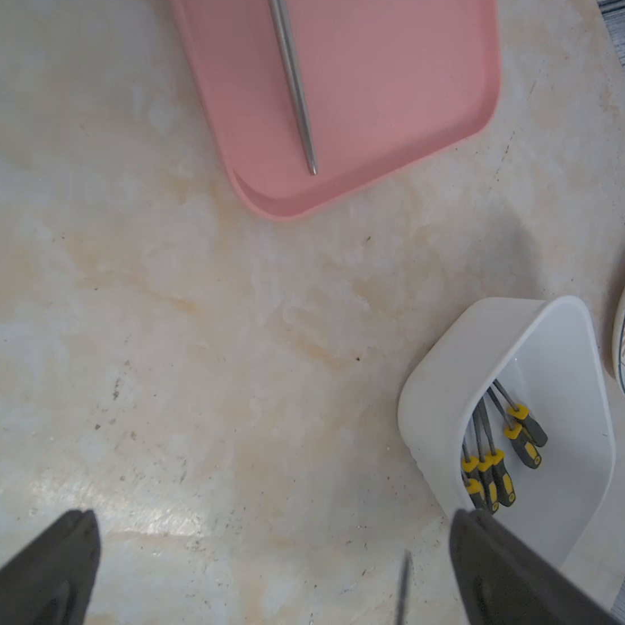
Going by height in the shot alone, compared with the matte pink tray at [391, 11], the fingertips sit lower.
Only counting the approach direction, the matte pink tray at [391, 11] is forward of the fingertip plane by 21.9 centimetres.
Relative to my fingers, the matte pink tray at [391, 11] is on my right.
